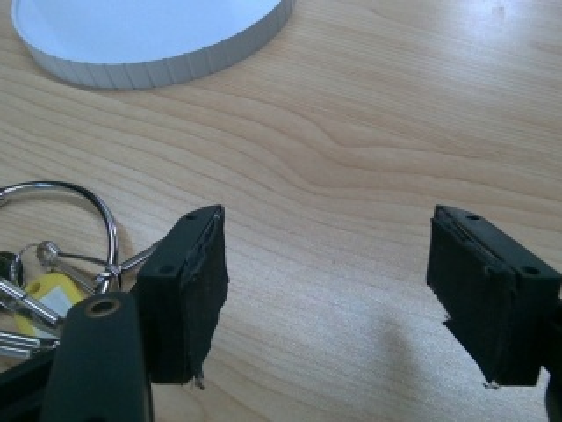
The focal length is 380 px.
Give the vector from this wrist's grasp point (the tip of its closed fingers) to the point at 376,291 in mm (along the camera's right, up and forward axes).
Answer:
(21, -20, 21)

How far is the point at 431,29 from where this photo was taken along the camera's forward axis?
0.214 meters

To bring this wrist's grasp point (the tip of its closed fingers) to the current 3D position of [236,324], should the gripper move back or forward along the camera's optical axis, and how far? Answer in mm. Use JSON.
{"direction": "forward", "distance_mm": 18}

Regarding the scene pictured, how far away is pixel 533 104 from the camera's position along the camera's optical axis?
0.581 feet

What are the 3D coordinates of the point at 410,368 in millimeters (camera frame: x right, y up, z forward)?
(41, -50, 119)

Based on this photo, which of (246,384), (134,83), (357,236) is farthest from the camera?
(134,83)

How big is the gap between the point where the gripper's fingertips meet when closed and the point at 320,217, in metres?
0.040

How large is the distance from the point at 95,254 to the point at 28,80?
0.126 metres

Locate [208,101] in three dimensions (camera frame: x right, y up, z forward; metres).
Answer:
(-0.036, 0.055, 0.192)

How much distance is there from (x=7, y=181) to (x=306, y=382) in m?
0.154

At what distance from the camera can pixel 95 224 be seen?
156 millimetres

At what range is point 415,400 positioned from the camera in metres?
0.114

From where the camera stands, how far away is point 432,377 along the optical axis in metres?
0.117

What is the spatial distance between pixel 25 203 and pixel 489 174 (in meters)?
0.196

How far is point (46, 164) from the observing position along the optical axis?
6.91 inches

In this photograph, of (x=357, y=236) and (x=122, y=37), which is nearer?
(x=357, y=236)

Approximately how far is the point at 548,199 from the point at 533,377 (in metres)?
0.106

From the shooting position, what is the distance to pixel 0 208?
16.3cm

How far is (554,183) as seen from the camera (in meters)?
0.152

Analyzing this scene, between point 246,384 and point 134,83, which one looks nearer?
point 246,384

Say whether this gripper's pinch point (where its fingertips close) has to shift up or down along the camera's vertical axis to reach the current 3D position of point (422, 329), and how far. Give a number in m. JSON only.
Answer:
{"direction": "down", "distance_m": 0.031}

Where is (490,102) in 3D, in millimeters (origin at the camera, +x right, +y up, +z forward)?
(101, 52, 179)

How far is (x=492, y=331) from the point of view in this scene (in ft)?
0.235

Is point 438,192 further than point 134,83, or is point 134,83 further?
point 134,83

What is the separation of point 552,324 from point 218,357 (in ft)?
0.309

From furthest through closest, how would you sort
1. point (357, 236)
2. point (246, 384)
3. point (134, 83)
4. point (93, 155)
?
point (134, 83)
point (93, 155)
point (357, 236)
point (246, 384)

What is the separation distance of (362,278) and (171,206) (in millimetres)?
82
